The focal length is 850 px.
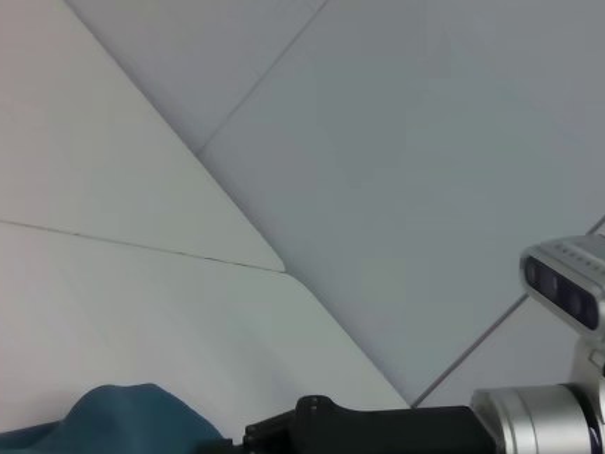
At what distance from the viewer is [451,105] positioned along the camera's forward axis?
2.891ft

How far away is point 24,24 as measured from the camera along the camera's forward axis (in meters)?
0.898

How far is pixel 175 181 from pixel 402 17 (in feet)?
0.984

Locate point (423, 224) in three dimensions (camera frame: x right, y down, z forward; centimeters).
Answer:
(12.5, -0.2, 87.9)

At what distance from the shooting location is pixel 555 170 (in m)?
0.827

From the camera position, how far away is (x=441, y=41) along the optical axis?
35.21 inches

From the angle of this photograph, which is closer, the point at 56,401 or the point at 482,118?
the point at 56,401

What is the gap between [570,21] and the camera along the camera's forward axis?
0.836 m

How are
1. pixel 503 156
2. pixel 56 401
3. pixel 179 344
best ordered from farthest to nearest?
pixel 503 156
pixel 179 344
pixel 56 401

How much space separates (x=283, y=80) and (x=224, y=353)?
0.439 meters

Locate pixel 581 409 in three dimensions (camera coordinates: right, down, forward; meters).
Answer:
(0.146, 0.095, 0.445)

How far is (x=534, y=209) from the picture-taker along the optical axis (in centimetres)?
83.1

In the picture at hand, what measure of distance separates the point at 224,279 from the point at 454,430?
346 millimetres

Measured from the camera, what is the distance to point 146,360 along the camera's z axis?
0.528 meters

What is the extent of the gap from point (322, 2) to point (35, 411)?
66.9 cm

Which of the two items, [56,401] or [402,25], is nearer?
[56,401]

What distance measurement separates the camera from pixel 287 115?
968mm

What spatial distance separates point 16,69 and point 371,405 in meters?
0.440

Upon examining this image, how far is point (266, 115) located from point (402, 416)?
590mm

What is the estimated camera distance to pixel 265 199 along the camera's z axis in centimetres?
96.7

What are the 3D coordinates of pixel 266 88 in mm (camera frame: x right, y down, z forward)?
(-41, -159, 984)

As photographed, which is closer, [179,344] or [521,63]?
[179,344]

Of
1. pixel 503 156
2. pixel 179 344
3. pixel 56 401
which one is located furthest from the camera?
pixel 503 156
